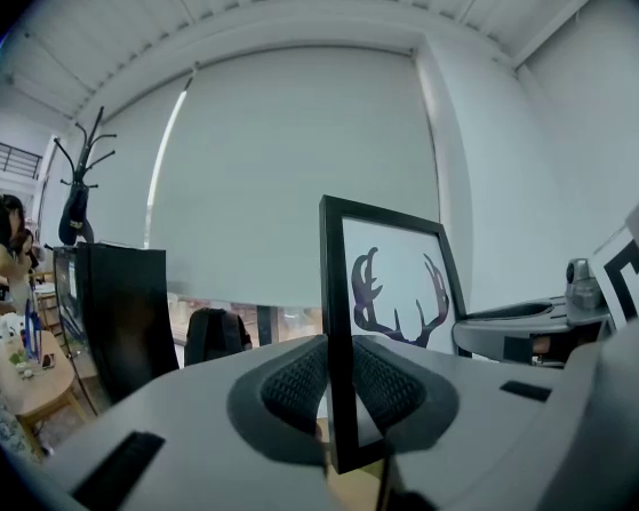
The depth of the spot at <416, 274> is 136 millimeters.
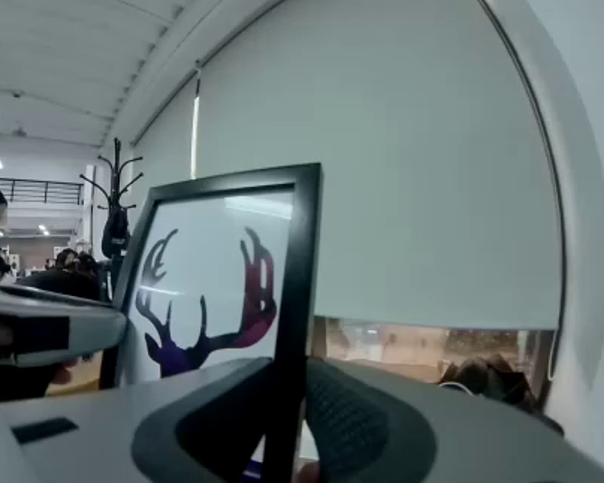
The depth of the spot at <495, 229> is 546 millimeters.
